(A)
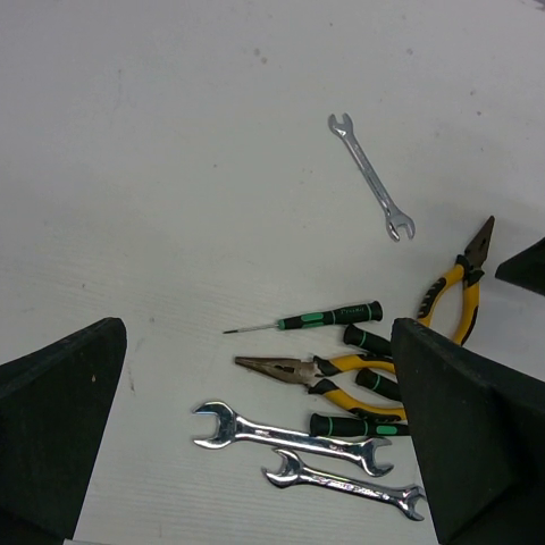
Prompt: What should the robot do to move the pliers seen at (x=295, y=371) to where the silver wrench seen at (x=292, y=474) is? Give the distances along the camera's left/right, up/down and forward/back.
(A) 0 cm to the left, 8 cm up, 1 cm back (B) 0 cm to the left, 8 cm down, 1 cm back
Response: B

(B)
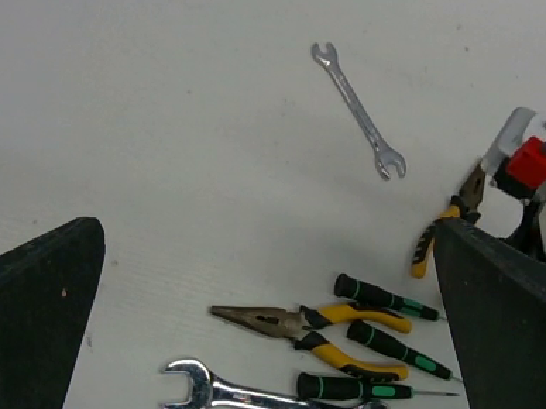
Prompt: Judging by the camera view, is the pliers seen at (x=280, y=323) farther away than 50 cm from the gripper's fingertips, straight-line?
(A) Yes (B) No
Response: B

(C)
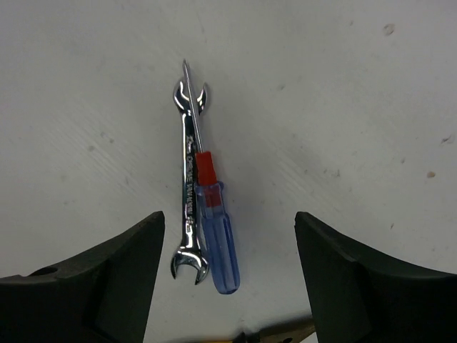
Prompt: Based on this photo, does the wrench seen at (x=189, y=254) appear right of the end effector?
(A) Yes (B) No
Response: B

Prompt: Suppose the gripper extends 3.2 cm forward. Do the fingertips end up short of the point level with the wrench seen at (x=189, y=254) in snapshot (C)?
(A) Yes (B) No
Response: B

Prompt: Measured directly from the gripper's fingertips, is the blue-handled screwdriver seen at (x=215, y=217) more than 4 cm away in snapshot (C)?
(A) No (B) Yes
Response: B

